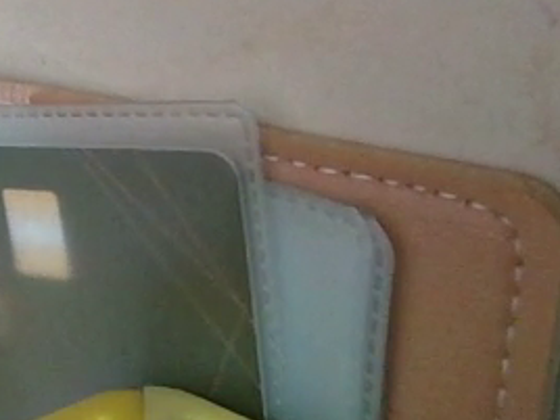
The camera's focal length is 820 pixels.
(1) What's the distance to the spot at pixel (159, 115) from the camera position?
Solution: 8.5 cm.
(2) I need to know if the spot at pixel (538, 264) is closer than 10 cm to the camera. Write 1 for yes and 0 for no.
Solution: 1
(3) Report the point-to-point distance between the spot at pixel (141, 395) and the card at (97, 255).
Solution: 1.6 cm.
